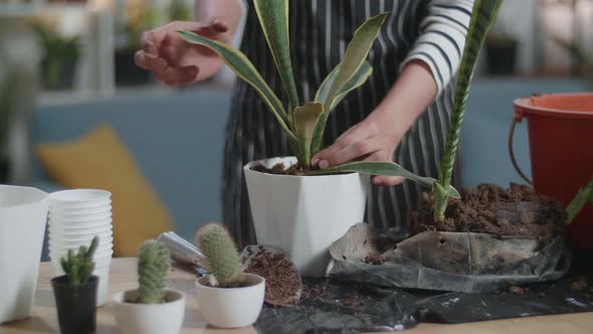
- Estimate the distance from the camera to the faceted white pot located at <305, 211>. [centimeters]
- 157 cm.
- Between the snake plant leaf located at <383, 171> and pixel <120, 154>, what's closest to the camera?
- The snake plant leaf located at <383, 171>.
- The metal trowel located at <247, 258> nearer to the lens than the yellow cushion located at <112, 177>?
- Yes.
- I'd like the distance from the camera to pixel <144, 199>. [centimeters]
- 341 cm.
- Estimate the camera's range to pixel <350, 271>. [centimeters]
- 156 cm.
